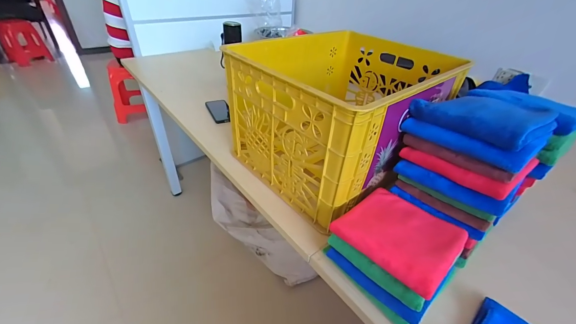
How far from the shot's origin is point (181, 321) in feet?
4.833

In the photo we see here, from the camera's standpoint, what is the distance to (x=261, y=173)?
2.190 feet

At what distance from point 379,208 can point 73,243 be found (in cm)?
214.8

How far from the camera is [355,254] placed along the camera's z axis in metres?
0.428

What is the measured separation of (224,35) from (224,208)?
82.8 centimetres

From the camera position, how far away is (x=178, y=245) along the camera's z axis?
5.626 feet

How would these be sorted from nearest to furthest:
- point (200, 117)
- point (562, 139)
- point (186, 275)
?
point (562, 139) < point (200, 117) < point (186, 275)

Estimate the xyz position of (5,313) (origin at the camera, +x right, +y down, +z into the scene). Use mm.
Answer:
(-1602, 860, 1473)

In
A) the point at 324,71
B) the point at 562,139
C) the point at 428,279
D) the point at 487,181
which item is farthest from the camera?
the point at 324,71

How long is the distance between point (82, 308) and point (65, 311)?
0.084 metres

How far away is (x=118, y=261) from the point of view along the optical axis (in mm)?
1639

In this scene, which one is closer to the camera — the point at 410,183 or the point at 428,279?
the point at 428,279

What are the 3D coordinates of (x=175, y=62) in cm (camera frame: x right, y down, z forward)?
(-58.9, -52.0, 135.7)

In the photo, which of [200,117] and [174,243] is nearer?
[200,117]

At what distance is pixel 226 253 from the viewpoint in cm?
158.4

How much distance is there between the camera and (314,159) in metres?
0.479

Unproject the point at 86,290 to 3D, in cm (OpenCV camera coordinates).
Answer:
(-132.4, 84.5, 170.6)

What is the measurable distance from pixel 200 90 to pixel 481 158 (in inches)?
51.53

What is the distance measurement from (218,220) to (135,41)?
3.674 ft

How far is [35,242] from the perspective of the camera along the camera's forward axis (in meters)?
1.647

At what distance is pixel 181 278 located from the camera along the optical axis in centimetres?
158.4

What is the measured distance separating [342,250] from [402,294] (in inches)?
4.19

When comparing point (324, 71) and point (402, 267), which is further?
point (324, 71)
